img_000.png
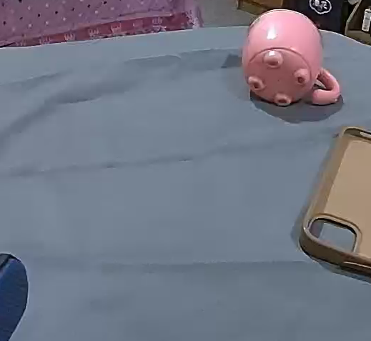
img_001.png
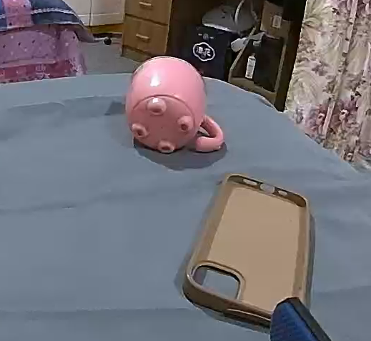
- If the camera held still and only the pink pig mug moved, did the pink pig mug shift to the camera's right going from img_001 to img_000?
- Yes
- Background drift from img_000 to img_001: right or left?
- Left
